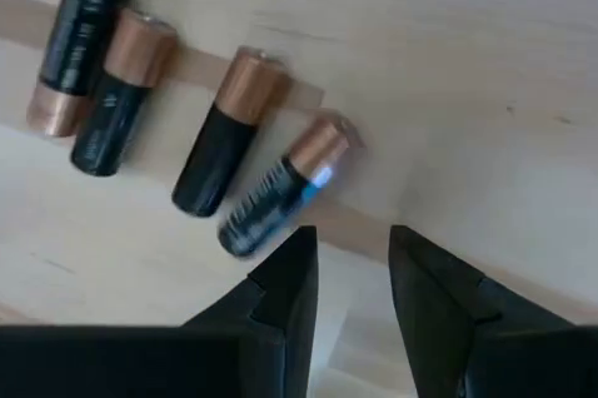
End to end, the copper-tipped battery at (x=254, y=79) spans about 0.05 m.
